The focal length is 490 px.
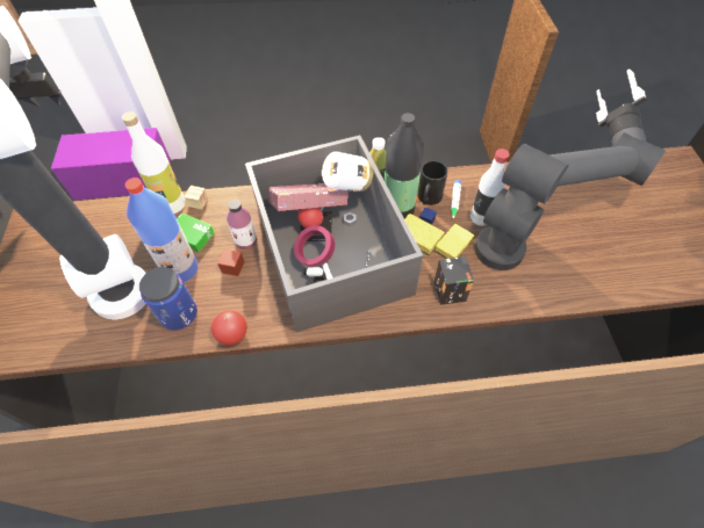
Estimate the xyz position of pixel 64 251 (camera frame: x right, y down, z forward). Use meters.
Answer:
(-0.557, -0.025, 0.944)

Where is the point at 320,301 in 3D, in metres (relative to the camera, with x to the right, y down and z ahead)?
(-0.069, 0.080, 1.049)

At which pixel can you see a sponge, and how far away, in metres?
(424, 233), 1.247 metres

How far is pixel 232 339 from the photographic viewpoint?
1071 millimetres

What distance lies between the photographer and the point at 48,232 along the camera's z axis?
2.902 feet

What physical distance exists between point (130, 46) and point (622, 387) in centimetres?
214.6

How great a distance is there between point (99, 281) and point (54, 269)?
11.14 inches

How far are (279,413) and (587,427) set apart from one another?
2.793 feet

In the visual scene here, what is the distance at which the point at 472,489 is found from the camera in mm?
1661

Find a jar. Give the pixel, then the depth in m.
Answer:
(167, 298), 1.032 m

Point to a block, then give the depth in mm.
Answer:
(231, 262), 1187 mm

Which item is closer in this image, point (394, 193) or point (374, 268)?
point (374, 268)

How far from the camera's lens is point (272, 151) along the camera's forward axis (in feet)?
8.497

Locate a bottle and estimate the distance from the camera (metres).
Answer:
(241, 225), 1.184 metres

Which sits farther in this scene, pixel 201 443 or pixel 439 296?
pixel 439 296

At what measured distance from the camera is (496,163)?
3.718 feet

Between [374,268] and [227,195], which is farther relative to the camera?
[227,195]

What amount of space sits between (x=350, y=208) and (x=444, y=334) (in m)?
0.874

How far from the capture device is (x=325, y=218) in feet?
4.190

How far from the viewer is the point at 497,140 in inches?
94.36

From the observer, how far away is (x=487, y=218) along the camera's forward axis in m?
1.126
